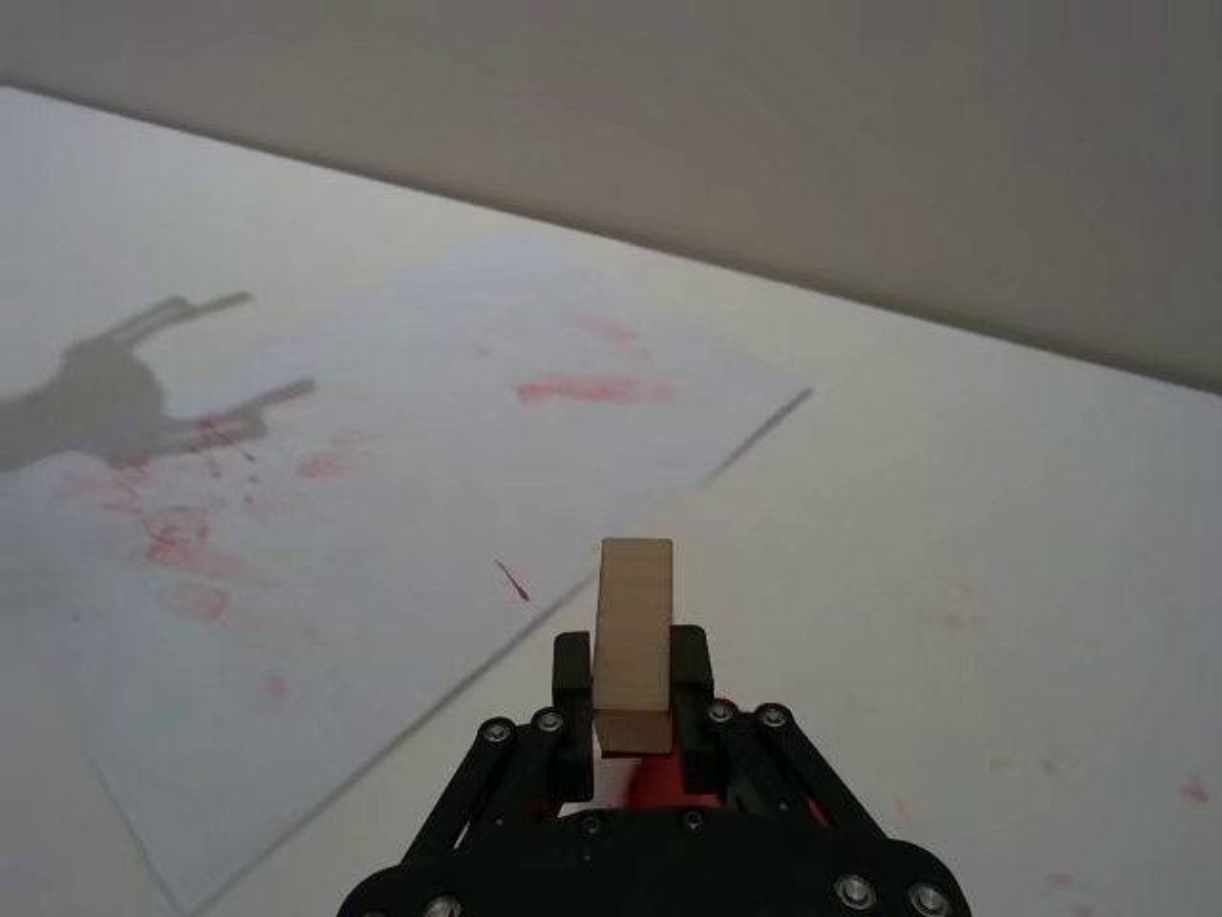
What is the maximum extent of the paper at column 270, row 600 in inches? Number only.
11.7
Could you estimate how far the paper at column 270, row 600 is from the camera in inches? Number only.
10.4
